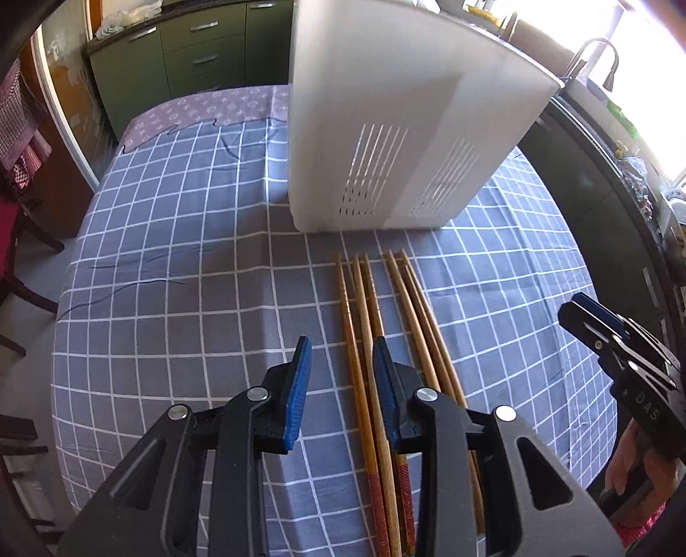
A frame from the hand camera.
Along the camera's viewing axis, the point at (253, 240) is 18 cm out.
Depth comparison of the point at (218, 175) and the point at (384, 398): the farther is the point at (218, 175).
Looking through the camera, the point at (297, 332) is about 16 cm away.
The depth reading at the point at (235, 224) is 18 cm.
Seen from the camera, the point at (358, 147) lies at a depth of 12 cm.
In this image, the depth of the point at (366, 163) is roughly 13 cm.
